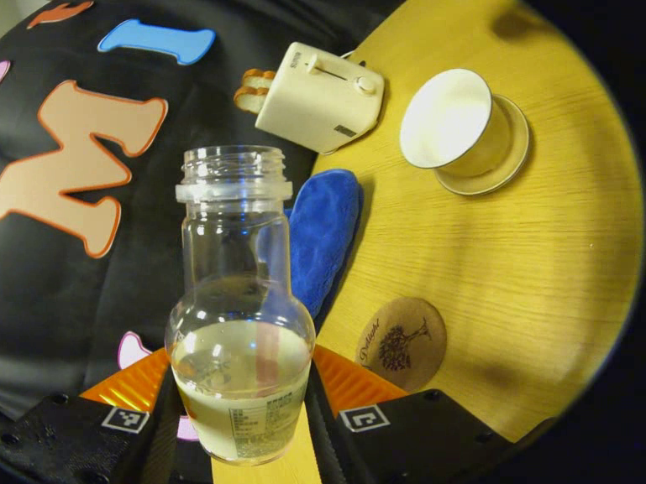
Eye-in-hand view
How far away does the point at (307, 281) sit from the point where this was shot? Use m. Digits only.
0.334
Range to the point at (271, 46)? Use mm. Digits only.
506
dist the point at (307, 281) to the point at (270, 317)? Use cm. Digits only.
25.0
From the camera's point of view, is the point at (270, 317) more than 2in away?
Yes.
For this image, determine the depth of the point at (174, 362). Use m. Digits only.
0.081
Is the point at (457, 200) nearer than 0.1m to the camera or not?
No.
